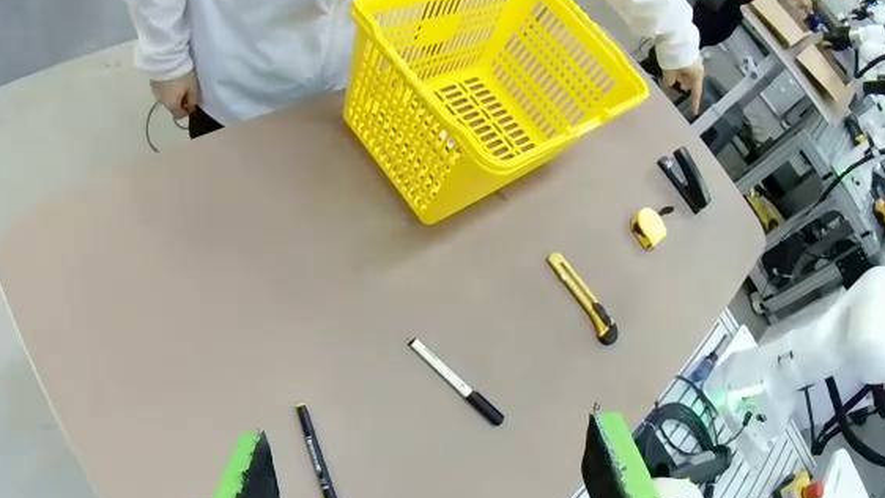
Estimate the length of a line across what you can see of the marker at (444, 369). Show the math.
Physical size ≈ 13.8 cm
Endpoints: (411, 339), (501, 423)
Apparent size = sqrt((501 - 411)^2 + (423 - 339)^2) = 123 px
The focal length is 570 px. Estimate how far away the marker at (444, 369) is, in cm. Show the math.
Depth = focal length * physical size / apparent size = 570 * 13.8 / 123 = 64.0 cm
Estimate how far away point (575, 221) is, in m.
0.79
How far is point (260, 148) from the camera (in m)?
0.67
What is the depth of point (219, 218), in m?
0.61
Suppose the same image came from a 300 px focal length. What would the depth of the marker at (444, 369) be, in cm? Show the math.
Depth = focal length * physical size / apparent size = 300 * 13.8 / 123 = 33.7 cm
